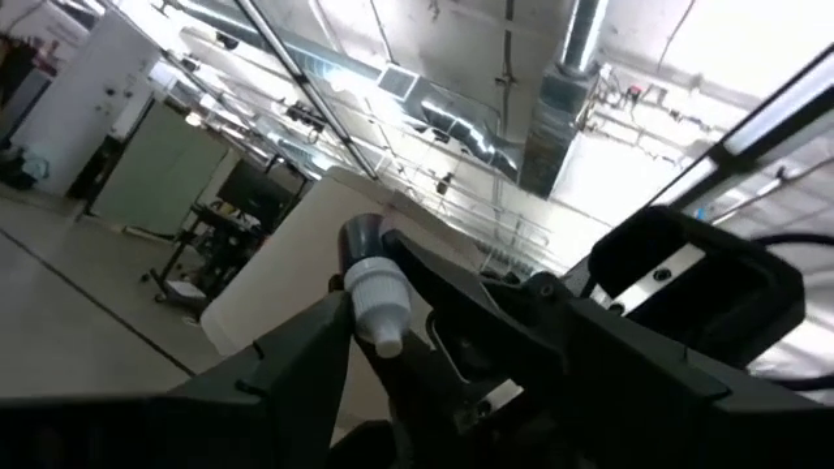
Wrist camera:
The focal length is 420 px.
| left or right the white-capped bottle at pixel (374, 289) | left |
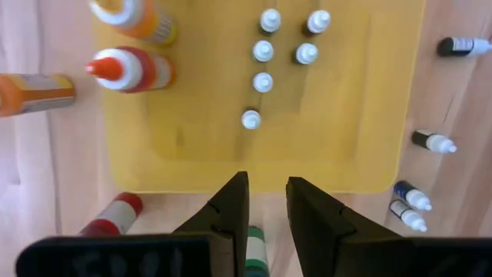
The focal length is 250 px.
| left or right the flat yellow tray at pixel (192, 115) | left |
